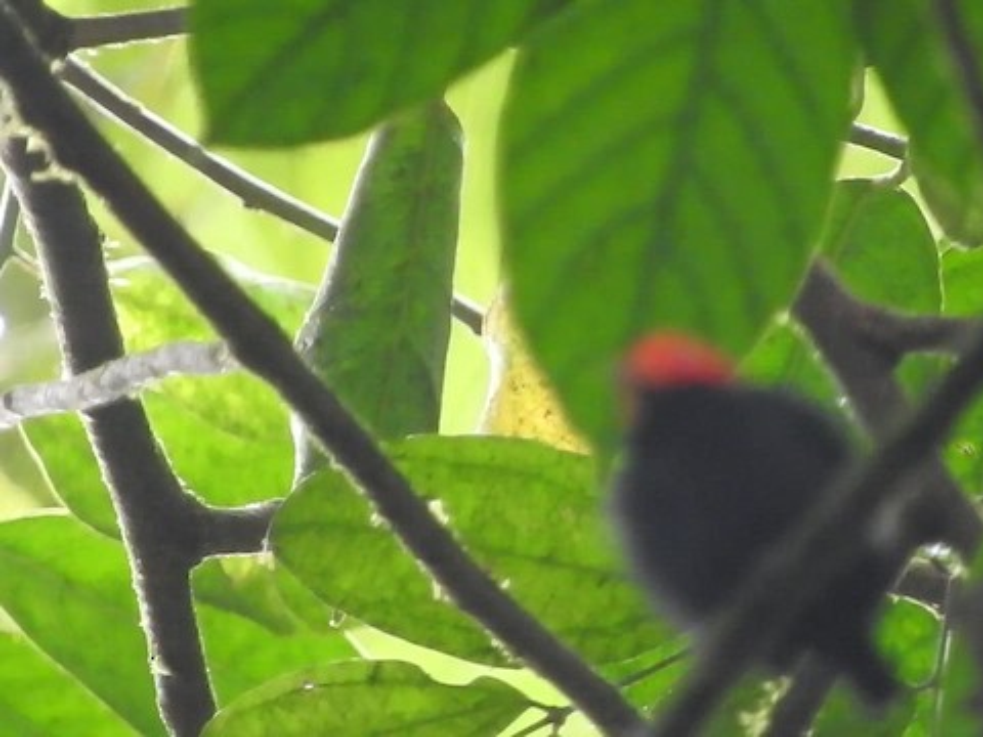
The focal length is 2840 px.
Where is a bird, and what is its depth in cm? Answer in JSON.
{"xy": [736, 502], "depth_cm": 52.9}
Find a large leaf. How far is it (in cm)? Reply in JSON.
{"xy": [496, 527], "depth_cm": 66.1}
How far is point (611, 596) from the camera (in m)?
0.664
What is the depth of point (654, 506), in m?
0.546
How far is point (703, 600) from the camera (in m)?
0.539
